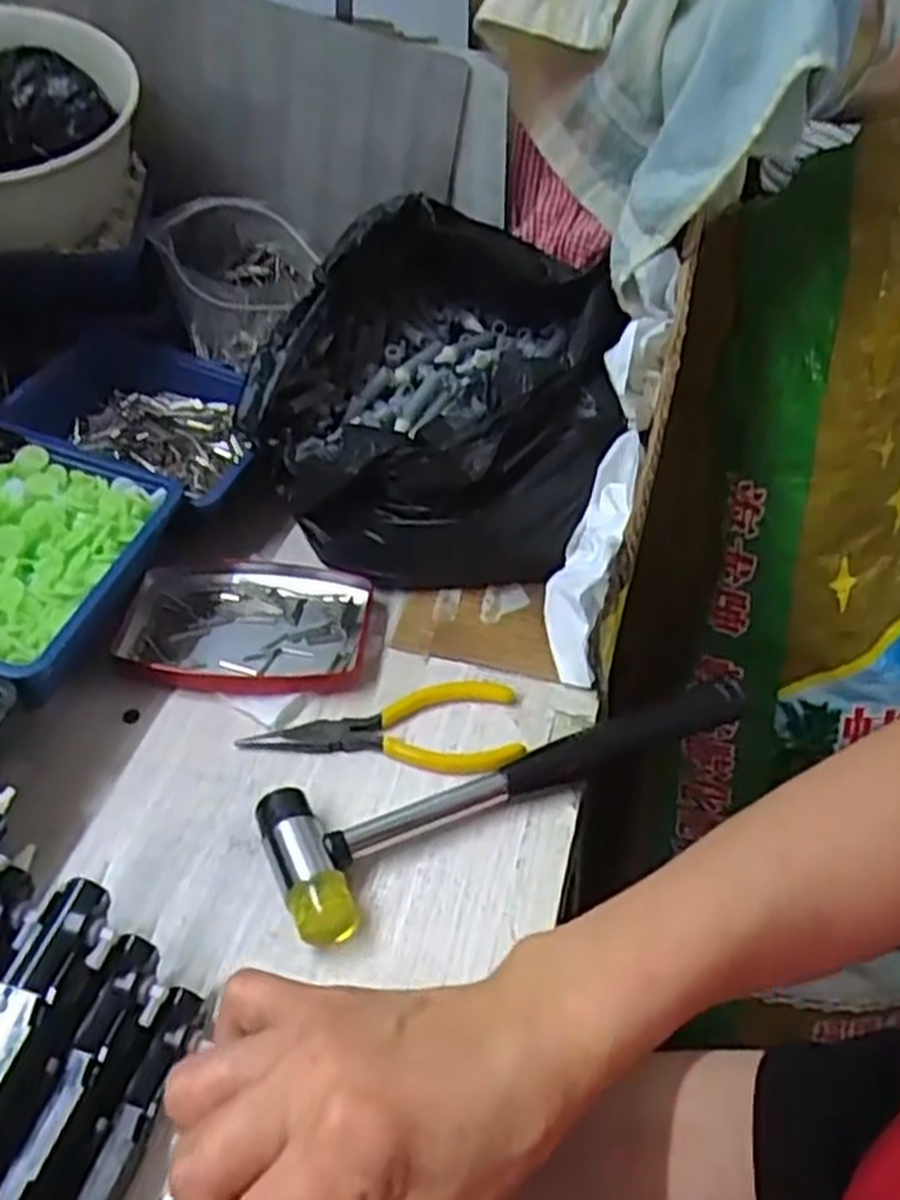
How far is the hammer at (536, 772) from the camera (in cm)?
39.0
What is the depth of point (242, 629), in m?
0.46
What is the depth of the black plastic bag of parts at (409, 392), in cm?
51.4
